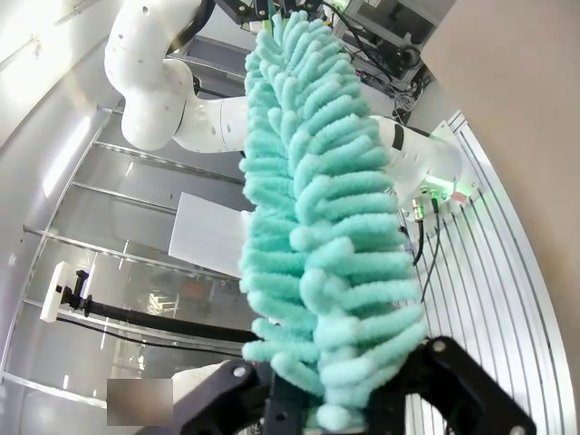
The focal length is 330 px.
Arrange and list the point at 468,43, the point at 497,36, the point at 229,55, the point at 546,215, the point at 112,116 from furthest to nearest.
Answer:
the point at 229,55
the point at 112,116
the point at 468,43
the point at 497,36
the point at 546,215

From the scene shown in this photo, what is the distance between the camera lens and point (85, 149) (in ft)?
9.103

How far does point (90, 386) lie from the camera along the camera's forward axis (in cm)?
188.8

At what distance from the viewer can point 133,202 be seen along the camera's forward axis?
2.832 meters

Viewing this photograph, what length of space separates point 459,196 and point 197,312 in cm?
239.4

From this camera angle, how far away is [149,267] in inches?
102.46

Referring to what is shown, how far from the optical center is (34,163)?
80.53 inches

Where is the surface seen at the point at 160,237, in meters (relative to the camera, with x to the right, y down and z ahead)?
(-1.116, 0.094, 2.840)

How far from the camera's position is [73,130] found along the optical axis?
2517mm

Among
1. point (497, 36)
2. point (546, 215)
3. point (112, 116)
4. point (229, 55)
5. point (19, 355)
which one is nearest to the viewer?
point (546, 215)

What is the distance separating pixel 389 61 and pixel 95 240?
2.613m

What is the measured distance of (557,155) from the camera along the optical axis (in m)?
0.309

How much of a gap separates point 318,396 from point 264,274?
0.041 m

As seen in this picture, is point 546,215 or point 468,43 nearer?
point 546,215

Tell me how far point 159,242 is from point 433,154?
263.7 centimetres

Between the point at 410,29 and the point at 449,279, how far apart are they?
1.898 meters

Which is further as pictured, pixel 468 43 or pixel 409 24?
pixel 409 24

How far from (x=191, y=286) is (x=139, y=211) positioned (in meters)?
0.867

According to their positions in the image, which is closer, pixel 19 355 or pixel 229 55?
pixel 19 355

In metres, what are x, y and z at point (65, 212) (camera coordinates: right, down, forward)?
(-1.875, -0.128, 2.404)

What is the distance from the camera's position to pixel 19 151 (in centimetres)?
177.5

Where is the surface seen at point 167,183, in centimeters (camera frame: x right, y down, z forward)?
(-117.2, -43.9, 314.3)

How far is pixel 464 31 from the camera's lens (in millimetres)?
497
